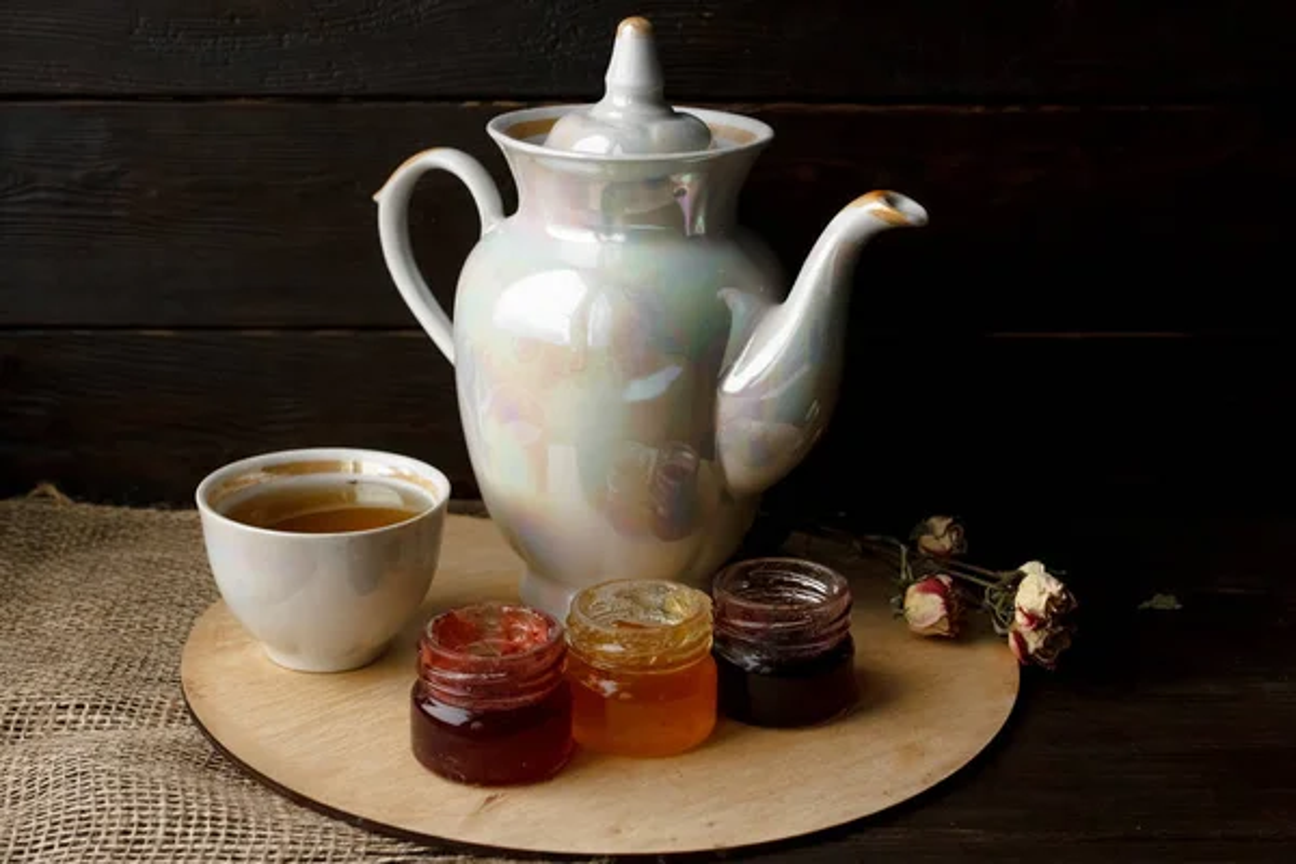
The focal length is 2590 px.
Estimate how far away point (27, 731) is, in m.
0.930
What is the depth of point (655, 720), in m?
0.904
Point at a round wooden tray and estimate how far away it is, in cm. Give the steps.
Pixel: (603, 795)
Opposite edges: (195, 718), (992, 737)
Span in the image = sqrt((992 - 195)^2 + (737 - 718)^2) = 797 px
True span ≈ 27.9 cm
Distance from the camera = focal length * true span / span in the image = 2590 * 27.9 / 797 = 90.7 cm
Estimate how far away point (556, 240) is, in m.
0.943
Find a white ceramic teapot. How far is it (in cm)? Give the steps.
Pixel: (631, 333)
Opposite edges: (623, 22), (640, 575)
Span in the image = sqrt((640 - 623)^2 + (575 - 22)^2) = 553 px
True span ≈ 20.1 cm
Distance from the camera = focal length * true span / span in the image = 2590 * 20.1 / 553 = 94.1 cm
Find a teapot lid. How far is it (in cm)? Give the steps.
Pixel: (631, 106)
Opposite edges: (601, 154), (651, 24)
Span in the image = sqrt((651 - 601)^2 + (154 - 24)^2) = 139 px
True span ≈ 5.0 cm
Distance from the camera = focal length * true span / span in the image = 2590 * 5.0 / 139 = 93.2 cm
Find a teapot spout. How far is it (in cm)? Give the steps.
Pixel: (800, 353)
Opposite edges: (731, 491), (878, 193)
Span in the image = sqrt((878 - 731)^2 + (491 - 193)^2) = 332 px
True span ≈ 12.0 cm
Distance from the camera = focal length * true span / span in the image = 2590 * 12.0 / 332 = 93.6 cm
